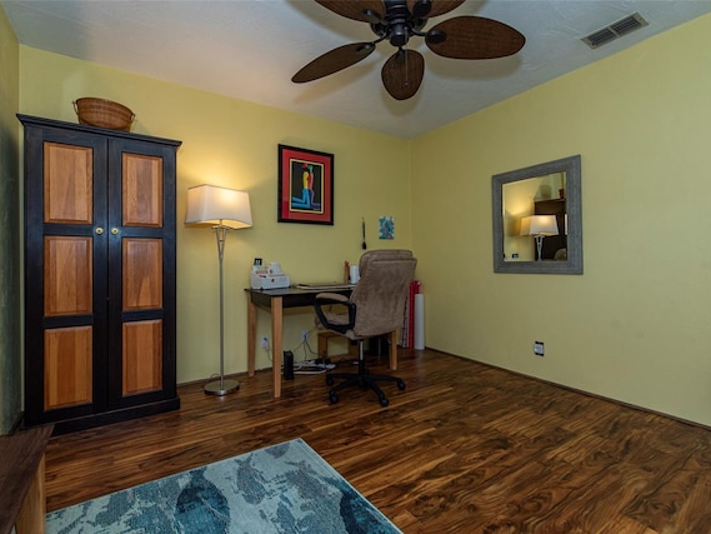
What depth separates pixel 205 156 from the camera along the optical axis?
3.09 m

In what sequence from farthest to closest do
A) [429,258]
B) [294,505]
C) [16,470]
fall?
[429,258] → [294,505] → [16,470]

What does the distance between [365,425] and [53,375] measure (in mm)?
1901

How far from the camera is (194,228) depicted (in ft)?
10.0

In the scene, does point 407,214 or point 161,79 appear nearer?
point 161,79

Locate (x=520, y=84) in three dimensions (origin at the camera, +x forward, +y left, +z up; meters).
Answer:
(3.00, -1.39, 1.53)

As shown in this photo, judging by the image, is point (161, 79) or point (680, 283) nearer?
point (680, 283)

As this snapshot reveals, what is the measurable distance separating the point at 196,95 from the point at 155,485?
287cm

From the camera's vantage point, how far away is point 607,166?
102 inches

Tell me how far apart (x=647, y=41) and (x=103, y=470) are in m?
4.11

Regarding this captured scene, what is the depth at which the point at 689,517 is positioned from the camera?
1.43 meters

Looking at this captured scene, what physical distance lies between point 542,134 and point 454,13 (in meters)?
1.36

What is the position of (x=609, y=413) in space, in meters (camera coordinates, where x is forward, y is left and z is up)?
(2.41, -1.71, -0.99)

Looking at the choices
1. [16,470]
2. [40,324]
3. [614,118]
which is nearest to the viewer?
[16,470]

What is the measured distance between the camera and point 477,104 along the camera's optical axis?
11.0 ft

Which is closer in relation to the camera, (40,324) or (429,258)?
(40,324)

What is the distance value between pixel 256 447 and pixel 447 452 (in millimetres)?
1052

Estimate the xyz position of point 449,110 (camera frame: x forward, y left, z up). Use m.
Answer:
(3.50, -0.92, 1.53)

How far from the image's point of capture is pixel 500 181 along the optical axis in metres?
3.32

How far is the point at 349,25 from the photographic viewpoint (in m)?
2.24

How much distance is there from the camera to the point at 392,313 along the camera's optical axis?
2751 mm

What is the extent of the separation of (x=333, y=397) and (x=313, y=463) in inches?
29.9

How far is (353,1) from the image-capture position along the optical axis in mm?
1487
